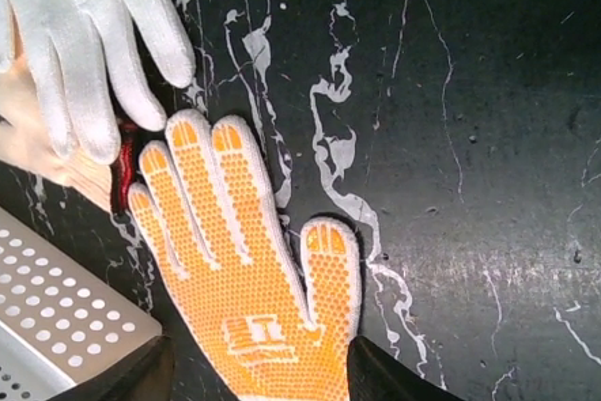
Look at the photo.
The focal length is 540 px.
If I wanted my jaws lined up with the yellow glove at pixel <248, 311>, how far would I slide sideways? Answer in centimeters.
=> 1.0 cm left
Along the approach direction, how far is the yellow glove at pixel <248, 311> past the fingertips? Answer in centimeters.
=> 11.0 cm
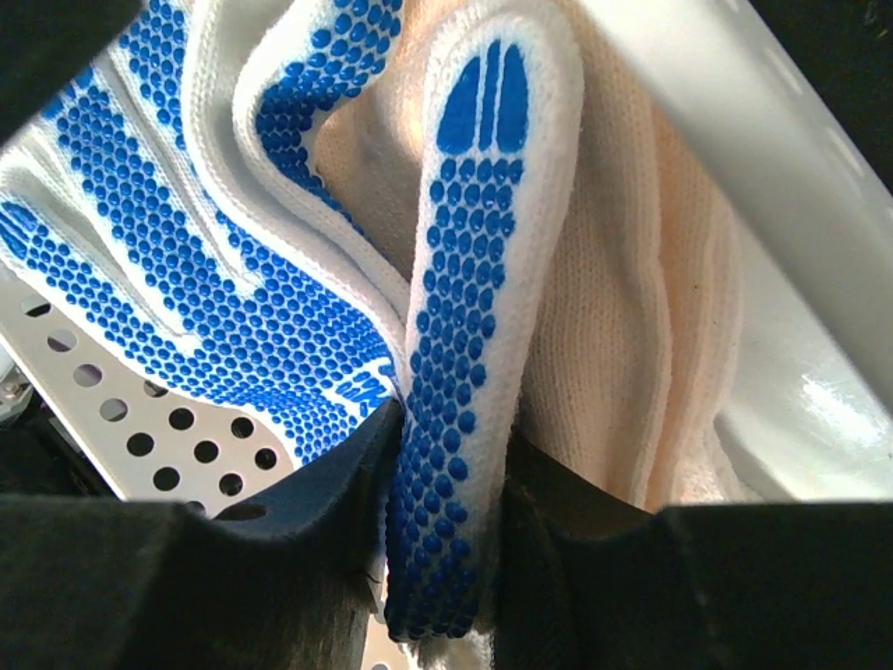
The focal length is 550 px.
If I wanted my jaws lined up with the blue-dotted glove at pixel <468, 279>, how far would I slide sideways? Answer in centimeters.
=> 0.6 cm right
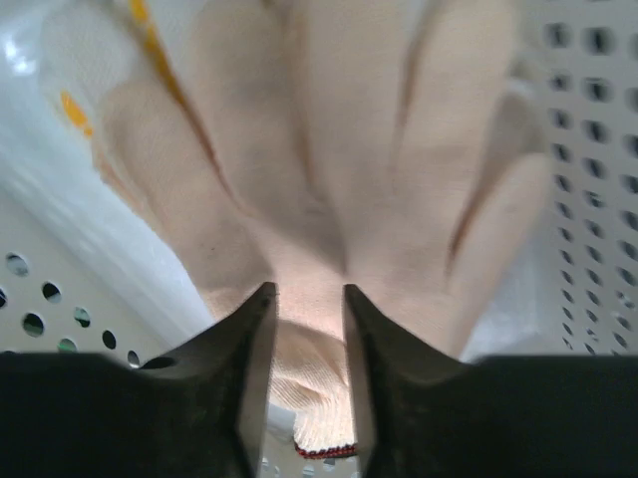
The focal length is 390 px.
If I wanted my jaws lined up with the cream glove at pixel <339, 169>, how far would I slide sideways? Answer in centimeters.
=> 1.0 cm right
